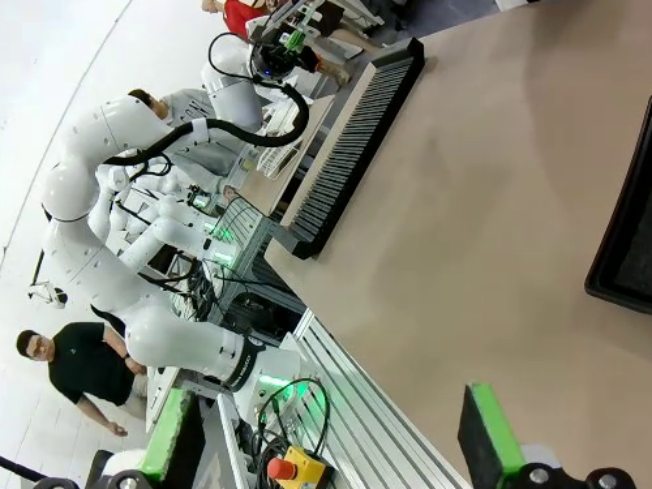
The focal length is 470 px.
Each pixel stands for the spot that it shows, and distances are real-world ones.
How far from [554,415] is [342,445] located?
53.9 centimetres

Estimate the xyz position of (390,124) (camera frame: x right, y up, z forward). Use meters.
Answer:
(0.122, 0.227, 0.862)

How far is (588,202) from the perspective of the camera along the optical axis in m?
0.386

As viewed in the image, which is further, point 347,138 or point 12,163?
point 12,163

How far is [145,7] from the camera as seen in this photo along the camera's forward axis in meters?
4.641

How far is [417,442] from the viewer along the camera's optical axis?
0.638 metres

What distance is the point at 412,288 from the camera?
22.59 inches

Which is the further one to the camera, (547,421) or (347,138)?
(347,138)

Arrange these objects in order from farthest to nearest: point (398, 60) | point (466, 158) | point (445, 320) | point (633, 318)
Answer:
point (398, 60)
point (466, 158)
point (445, 320)
point (633, 318)

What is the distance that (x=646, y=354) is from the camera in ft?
0.901

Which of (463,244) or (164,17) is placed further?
(164,17)

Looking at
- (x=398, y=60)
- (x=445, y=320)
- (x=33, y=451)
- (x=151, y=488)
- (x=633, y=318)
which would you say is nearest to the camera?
(x=151, y=488)

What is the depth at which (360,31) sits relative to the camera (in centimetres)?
449.0

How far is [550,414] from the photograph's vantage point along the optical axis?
32.4cm

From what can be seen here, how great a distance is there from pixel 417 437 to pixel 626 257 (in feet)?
1.455

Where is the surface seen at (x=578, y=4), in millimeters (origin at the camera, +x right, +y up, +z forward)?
(338, 324, 509)

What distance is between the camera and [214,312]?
6.708 feet

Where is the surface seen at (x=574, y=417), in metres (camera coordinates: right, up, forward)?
(0.189, -0.129, 0.304)

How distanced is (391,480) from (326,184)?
57.6 centimetres

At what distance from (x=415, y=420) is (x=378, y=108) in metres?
0.619

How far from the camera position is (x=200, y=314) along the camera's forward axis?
7.005 feet

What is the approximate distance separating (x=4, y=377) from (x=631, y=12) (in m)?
4.365

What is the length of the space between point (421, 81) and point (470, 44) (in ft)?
0.410
